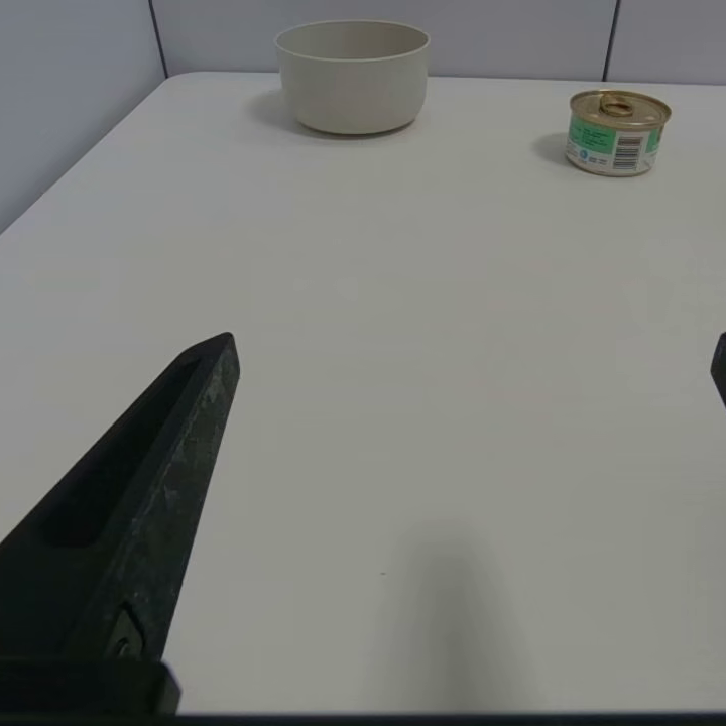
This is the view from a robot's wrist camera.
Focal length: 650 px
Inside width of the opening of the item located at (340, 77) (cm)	10.5
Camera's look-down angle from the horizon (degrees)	40
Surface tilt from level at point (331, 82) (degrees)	82
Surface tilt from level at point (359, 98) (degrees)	80
